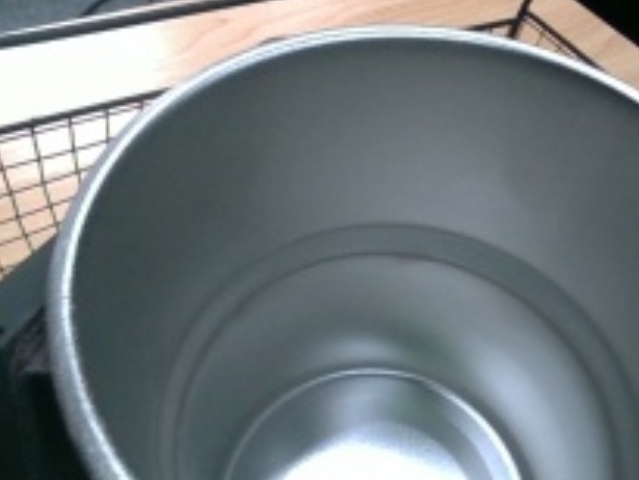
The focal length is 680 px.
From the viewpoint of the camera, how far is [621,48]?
1.573 feet

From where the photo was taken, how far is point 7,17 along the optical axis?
144.9 cm

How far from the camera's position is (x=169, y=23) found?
43.4 cm

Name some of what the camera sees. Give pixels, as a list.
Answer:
- steel cup [441, 335]

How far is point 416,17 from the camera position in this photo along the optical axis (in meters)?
0.47

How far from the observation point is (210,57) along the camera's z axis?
16.29 inches

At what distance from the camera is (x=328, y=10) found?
0.46 m

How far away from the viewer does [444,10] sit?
482 mm

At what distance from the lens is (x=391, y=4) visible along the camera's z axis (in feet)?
1.57
